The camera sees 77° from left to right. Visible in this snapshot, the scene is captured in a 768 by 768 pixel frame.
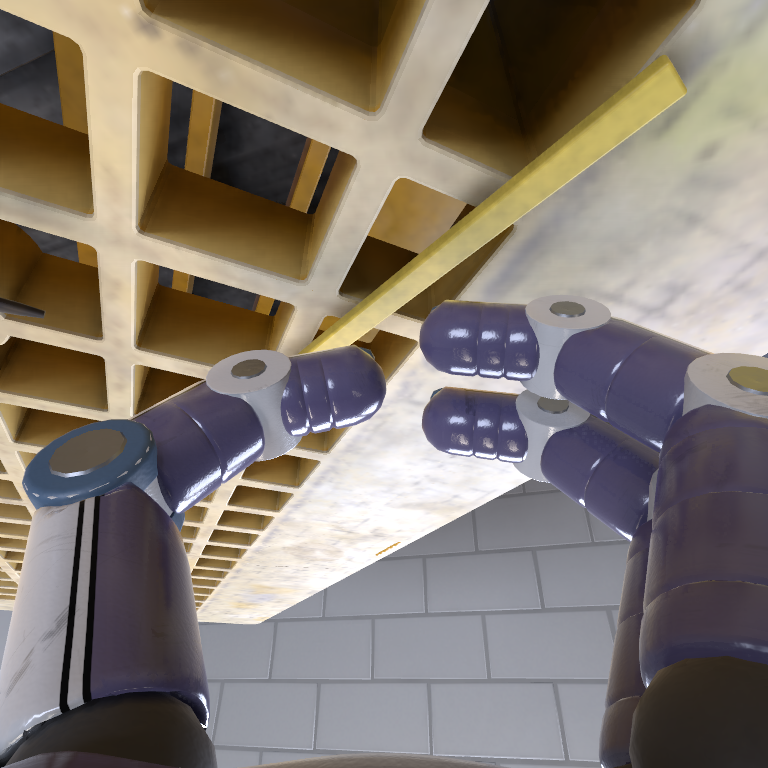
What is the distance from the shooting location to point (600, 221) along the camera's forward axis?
0.116 metres

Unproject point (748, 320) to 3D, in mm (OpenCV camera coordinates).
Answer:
(111, -19, 146)

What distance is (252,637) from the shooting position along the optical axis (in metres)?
2.097

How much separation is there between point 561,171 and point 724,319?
0.084 m

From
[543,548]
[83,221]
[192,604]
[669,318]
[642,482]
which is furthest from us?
[543,548]

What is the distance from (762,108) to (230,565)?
47.1cm

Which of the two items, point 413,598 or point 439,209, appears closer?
point 439,209

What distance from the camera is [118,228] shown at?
119 mm

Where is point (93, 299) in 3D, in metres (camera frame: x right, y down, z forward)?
(-0.099, -0.029, 0.164)

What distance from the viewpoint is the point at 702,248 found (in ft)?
0.403

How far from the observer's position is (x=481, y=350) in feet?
0.316

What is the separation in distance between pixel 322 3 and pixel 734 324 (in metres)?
0.146

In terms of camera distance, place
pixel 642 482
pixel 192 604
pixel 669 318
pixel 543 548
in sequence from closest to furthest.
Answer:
pixel 192 604, pixel 642 482, pixel 669 318, pixel 543 548

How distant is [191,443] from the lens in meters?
0.088

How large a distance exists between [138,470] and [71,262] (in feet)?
0.410

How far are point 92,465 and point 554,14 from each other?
149 millimetres

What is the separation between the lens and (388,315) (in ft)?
0.458

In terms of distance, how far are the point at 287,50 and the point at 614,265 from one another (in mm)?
94

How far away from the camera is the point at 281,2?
10.4cm

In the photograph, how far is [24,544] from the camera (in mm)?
392

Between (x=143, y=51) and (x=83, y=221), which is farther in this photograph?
(x=83, y=221)

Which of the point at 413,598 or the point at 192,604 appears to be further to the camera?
the point at 413,598

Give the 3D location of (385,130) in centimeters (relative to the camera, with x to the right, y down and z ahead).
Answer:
(0.0, -5.2, 9.8)
